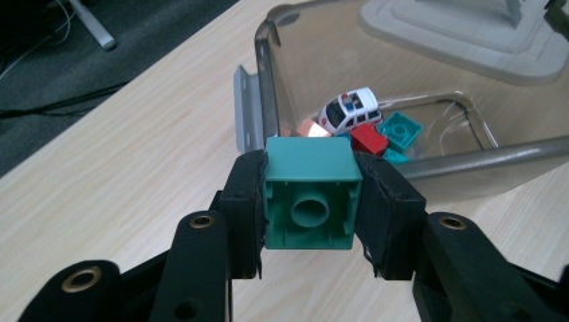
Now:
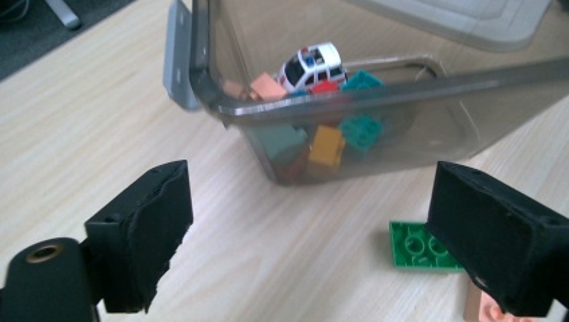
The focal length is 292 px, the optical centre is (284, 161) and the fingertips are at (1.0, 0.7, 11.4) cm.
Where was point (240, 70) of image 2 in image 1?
[289, 115]
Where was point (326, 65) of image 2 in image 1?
[365, 109]
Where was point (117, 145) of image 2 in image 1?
[178, 181]
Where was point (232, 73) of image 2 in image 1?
[285, 119]
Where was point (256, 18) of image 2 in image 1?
[300, 62]
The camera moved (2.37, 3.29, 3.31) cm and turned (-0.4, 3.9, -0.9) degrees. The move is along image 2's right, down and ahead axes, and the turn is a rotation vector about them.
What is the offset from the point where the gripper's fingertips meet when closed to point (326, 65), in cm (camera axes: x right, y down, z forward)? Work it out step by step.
Same point in image 1: (365, 109)
Lens distortion: small
Corrected for the turn = (365, 109) rotated by (0.4, -3.9, 0.9) degrees = (345, 109)
Shift in y = 109 - 65 = 44 px
Pixels from centre = 109 - 161 = -52 px
Depth = (focal length · move down - pixels from centre · move ahead) / shift = (292 · 3.29 - (-52) · 3.31) / 44 = (960.68 - (-172.12)) / 44 = 1132.8 / 44 = 25.7 cm
Right of the camera = (x - centre x) · depth / focal length = (326 - 284) · 25.7 / 292 = 3.7 cm
Down from the camera = (y - centre y) · depth / focal length = (65 - 161) · 25.7 / 292 = -8.4 cm
From the fingertips = (right, down, depth) - fingertips = (3.7, -8.4, 25.7) - (1.0, 0.7, 11.4) = (2.7, -9.1, 14.3) cm
Between the fingers? no
